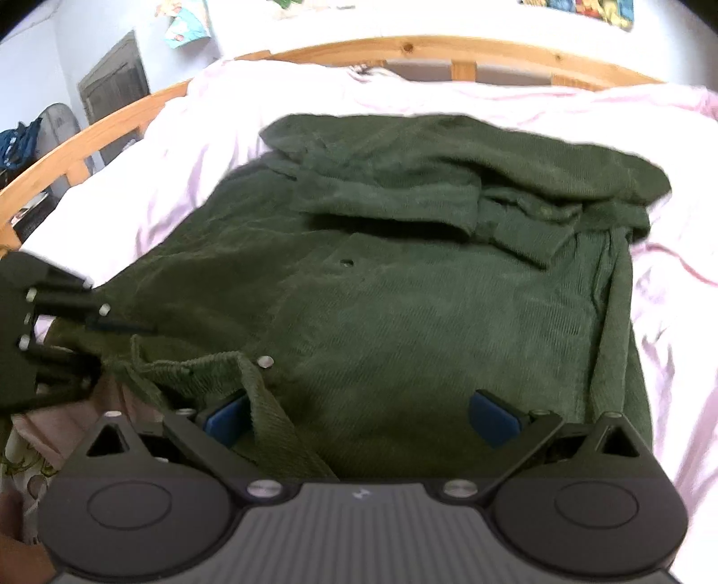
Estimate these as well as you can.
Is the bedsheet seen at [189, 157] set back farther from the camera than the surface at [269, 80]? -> No.
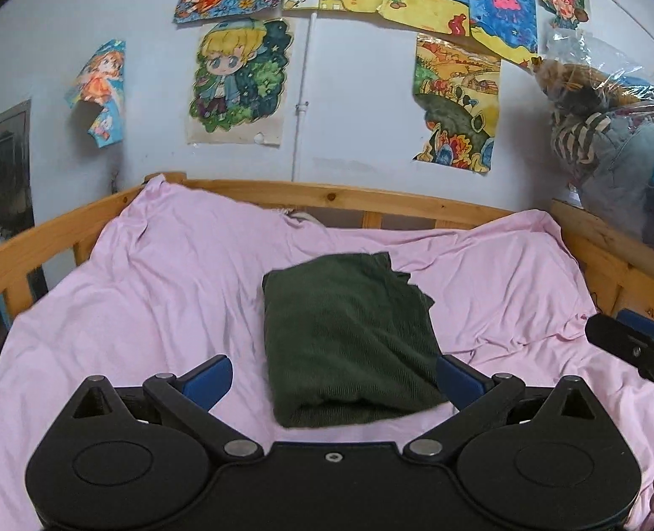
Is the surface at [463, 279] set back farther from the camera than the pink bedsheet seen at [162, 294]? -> Yes.
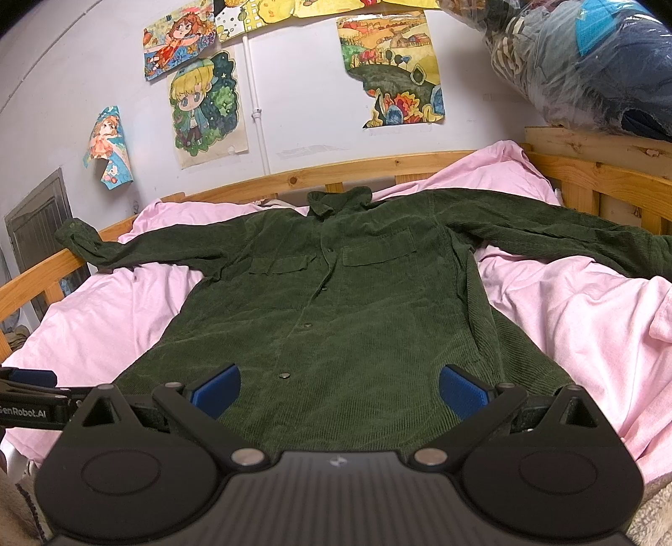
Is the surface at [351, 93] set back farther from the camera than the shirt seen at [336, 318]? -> Yes.
